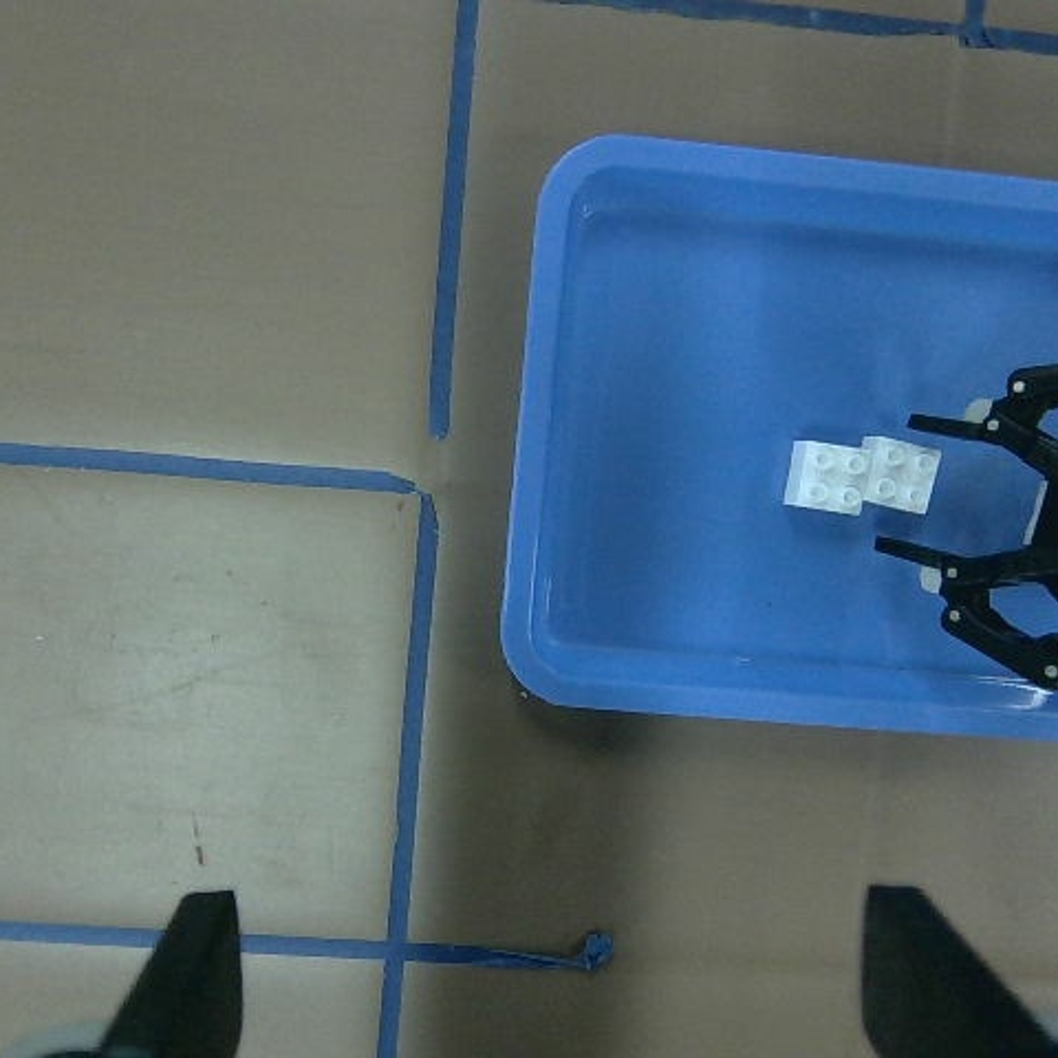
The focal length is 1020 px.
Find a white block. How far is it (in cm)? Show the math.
Location: (827, 479)
Opposite edges: (790, 471), (864, 483)
Size in the image = √((864 − 790)² + (483 − 471)²) = 75 px
Real size ≈ 3.6 cm
Depth = focal length × real size / size in the image = 1020 × 3.6 / 75 = 49.0 cm
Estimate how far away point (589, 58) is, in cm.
49.2
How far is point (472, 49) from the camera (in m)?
0.489
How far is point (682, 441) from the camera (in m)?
0.510
